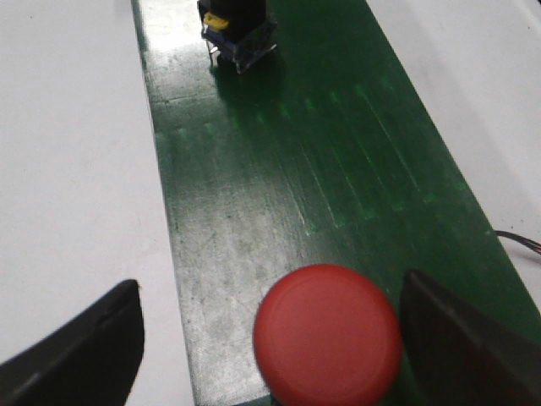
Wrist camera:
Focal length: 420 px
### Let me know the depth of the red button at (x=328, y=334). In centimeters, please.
10.8cm

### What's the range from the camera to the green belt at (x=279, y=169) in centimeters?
21.4cm

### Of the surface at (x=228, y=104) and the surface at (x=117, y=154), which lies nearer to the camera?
the surface at (x=228, y=104)

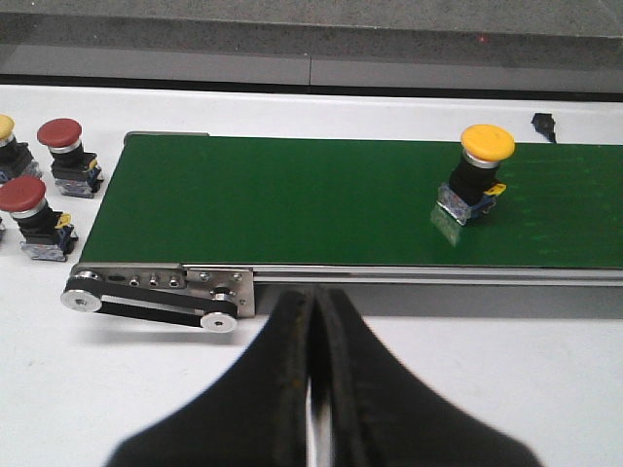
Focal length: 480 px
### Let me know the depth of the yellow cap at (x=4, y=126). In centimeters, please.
43.7cm

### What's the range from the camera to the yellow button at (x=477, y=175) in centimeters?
35.9cm

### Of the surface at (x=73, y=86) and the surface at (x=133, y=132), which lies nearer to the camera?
the surface at (x=133, y=132)

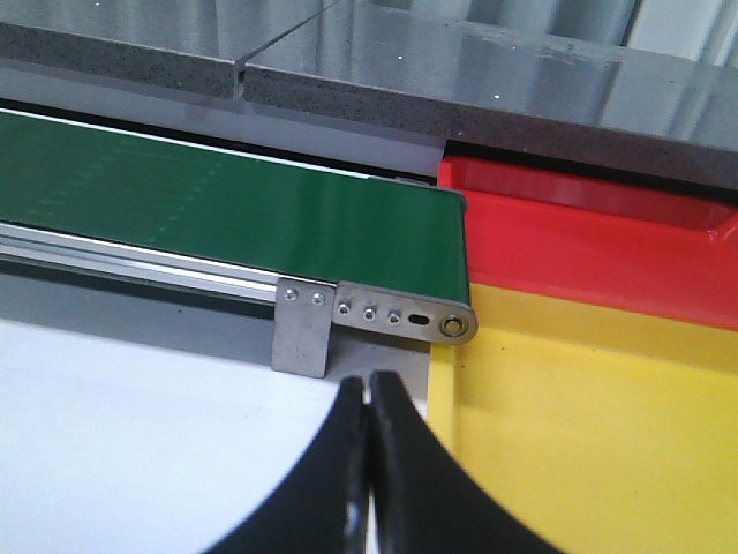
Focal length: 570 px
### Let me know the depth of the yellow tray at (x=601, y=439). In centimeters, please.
33.7cm

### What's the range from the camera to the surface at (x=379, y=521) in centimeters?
9.1cm

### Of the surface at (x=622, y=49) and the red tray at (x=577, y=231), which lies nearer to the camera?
the red tray at (x=577, y=231)

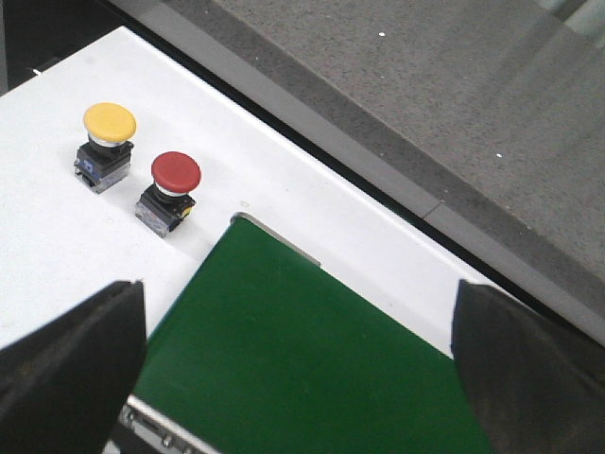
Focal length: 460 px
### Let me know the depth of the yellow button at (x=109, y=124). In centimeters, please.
35.7cm

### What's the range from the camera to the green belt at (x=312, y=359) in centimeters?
33.1cm

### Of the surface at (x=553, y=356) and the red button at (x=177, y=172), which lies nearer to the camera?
the surface at (x=553, y=356)

